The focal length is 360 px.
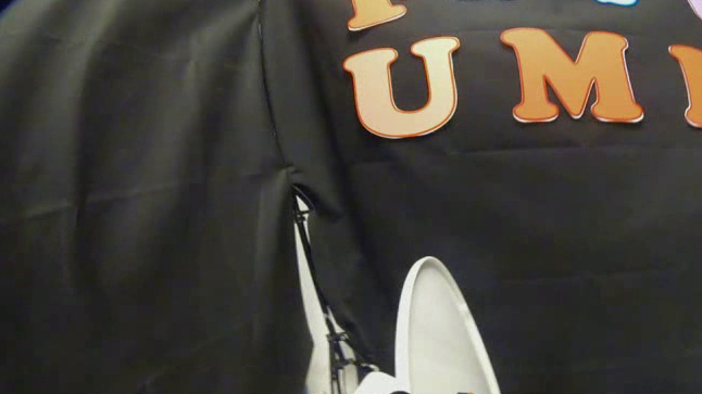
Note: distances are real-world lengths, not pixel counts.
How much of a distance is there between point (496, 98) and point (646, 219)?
57.1 centimetres

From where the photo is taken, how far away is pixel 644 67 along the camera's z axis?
0.691 meters

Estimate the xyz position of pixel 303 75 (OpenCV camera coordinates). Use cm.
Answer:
(-16.7, -45.3, 109.1)

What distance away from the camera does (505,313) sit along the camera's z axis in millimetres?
928

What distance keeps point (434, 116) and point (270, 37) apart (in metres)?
0.646

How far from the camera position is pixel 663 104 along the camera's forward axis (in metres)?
0.682

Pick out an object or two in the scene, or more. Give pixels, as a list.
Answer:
- lid (437, 347)
- black cloth wall (100, 212)

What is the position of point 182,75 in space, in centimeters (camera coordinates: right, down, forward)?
(-47.3, -39.5, 84.5)

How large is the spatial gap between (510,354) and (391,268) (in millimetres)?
504

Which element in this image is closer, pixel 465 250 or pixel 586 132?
pixel 586 132

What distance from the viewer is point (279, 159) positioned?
44.46 inches

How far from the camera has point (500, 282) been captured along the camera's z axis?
925 mm

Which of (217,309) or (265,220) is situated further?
(265,220)

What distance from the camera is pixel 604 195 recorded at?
77.9 cm

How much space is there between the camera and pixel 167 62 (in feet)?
2.637

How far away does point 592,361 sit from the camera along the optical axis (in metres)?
0.819

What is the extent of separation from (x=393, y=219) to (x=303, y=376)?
688mm
